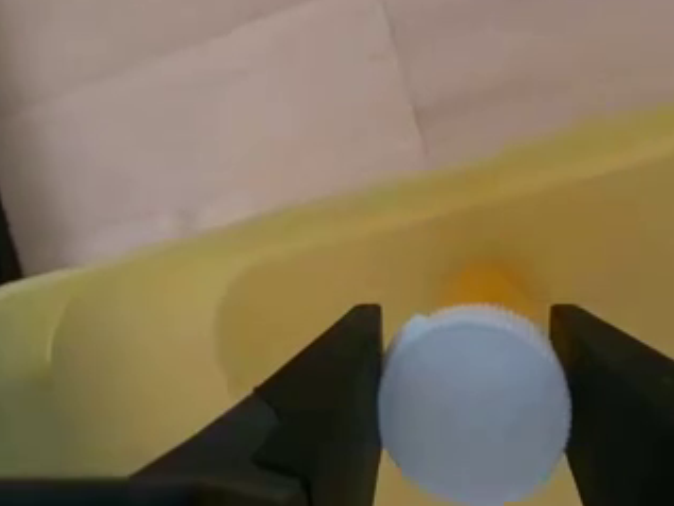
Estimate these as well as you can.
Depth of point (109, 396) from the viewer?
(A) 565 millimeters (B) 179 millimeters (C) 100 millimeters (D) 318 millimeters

B

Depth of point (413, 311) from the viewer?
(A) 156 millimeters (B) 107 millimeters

A

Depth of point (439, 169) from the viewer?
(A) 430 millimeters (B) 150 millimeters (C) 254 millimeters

B

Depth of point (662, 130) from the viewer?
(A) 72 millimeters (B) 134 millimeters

B

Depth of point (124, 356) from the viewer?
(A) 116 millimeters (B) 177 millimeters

B

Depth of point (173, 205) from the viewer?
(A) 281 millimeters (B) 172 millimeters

B

